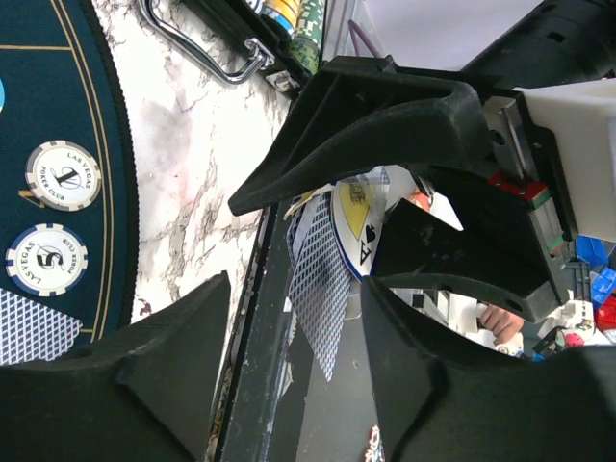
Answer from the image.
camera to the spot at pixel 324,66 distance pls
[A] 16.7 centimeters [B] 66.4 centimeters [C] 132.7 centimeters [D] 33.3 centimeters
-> A
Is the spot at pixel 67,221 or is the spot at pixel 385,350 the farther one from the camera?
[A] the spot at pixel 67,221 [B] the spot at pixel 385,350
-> A
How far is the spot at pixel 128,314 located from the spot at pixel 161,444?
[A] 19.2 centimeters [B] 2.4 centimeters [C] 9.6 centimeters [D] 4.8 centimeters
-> A
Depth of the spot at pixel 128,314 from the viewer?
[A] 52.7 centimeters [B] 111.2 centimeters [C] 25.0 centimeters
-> C
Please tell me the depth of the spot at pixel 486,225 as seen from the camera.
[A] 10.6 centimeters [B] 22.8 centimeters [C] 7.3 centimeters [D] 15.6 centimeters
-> D
